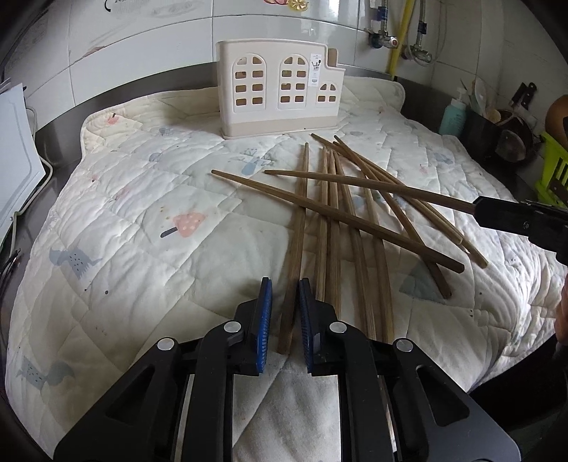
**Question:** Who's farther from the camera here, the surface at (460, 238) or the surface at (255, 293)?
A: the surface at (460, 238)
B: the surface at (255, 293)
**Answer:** A

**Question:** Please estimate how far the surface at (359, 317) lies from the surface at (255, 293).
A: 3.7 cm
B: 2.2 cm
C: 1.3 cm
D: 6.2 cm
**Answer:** D

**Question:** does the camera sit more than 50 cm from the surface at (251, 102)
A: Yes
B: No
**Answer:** B

